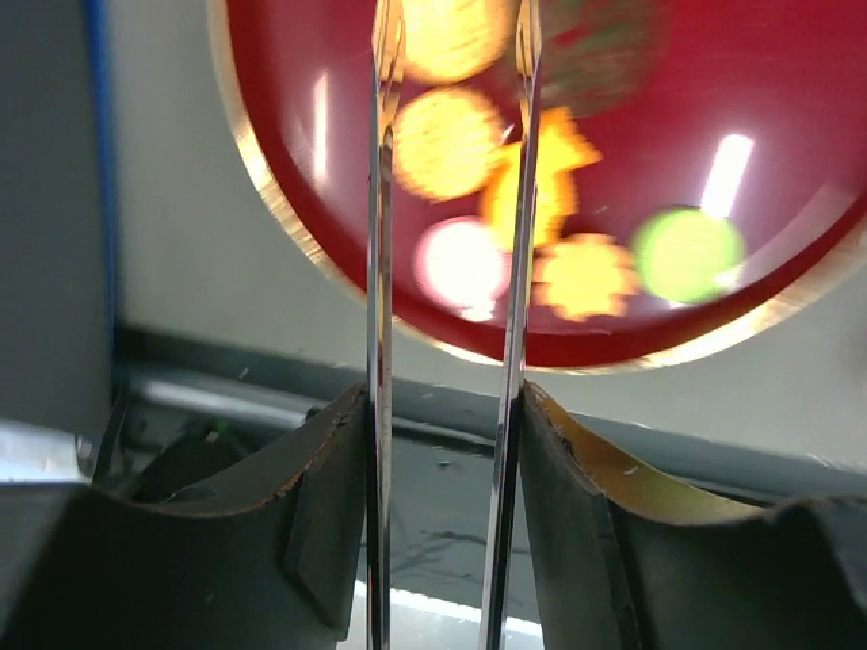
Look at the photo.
Drag the orange flower cookie at (585, 276) horizontally toward the nearest side edge of the frame. Which of its sides is at the back, right or left? Left.
To slide the orange flower cookie at (585, 276) away from the centre of the photo, which side of it should I push, left or right? Left.
Suppose you trimmed away the left half of the picture. Would most of the red plate at (660, 80) remain? Yes.
